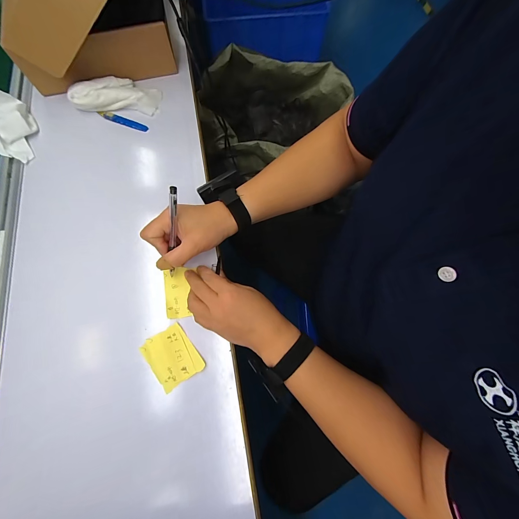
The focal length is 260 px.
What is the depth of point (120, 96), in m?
0.447
